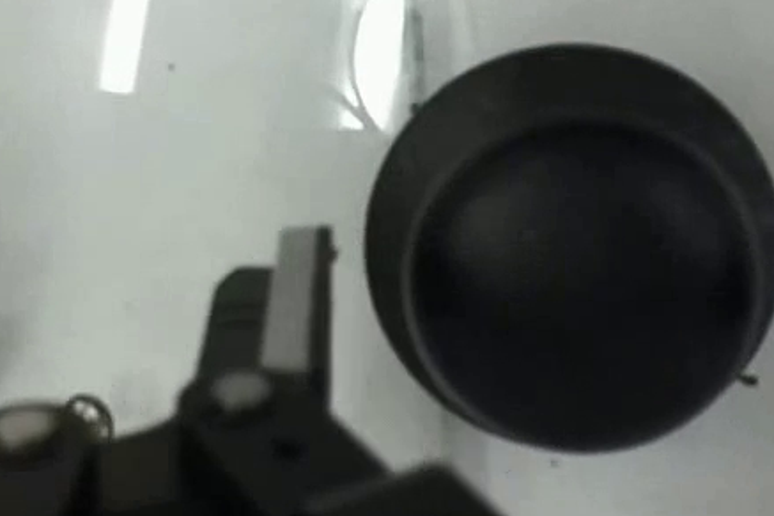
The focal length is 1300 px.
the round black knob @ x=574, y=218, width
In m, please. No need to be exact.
0.06

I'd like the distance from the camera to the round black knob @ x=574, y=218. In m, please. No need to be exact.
0.17

